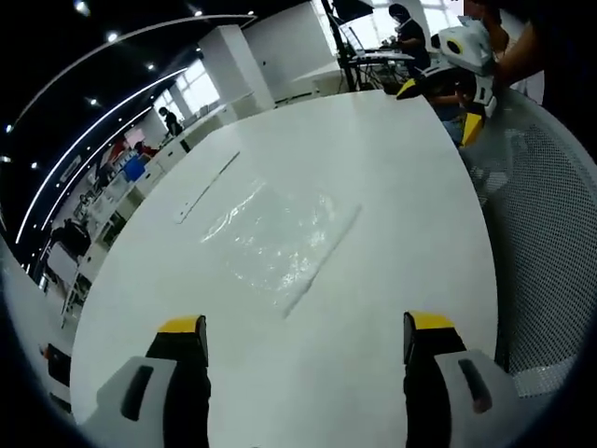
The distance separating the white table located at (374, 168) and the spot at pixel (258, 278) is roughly 24.8 cm.
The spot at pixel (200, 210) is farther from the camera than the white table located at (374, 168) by 11.8 cm.
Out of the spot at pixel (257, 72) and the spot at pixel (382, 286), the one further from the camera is the spot at pixel (257, 72).
